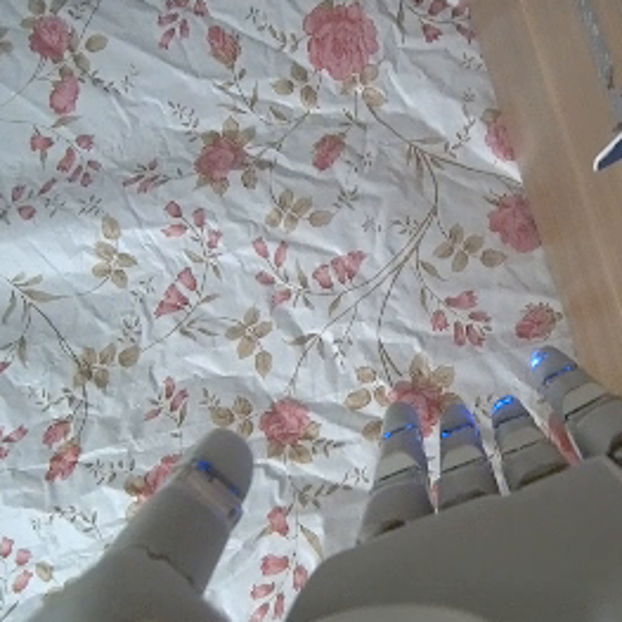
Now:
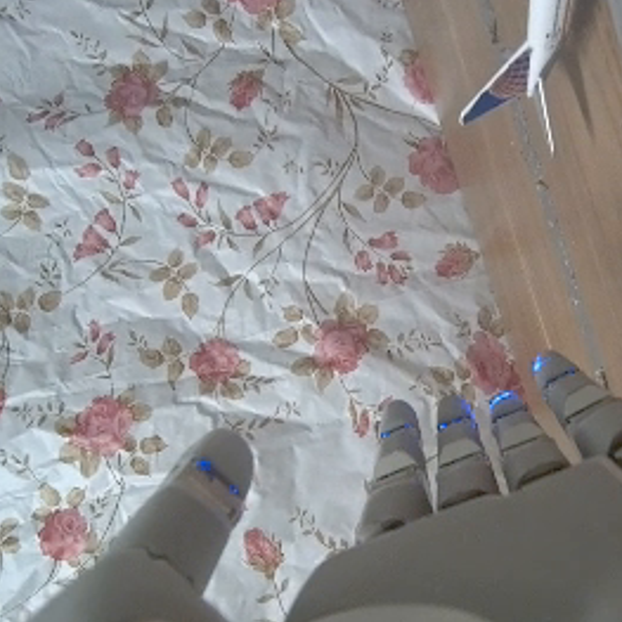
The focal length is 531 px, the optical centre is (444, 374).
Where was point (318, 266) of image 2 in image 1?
[392, 325]
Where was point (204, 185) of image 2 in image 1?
[284, 244]
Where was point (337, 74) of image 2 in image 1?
[417, 134]
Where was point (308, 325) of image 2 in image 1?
[381, 386]
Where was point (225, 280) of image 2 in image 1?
[299, 339]
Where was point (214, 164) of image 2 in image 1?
[294, 223]
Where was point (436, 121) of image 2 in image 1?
[517, 178]
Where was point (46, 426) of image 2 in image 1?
[115, 484]
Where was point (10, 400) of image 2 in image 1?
[84, 456]
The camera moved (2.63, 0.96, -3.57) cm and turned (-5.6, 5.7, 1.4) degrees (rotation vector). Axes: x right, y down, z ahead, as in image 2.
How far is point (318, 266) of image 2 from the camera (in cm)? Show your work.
In image 1: (392, 325)
Lens distortion: small, but non-square pixels can throw off triangulation
Depth by eye ≈ 53.8 cm
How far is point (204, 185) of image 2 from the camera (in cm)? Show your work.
In image 1: (284, 244)
Lens distortion: small, but non-square pixels can throw off triangulation
Depth by eye ≈ 54.1 cm
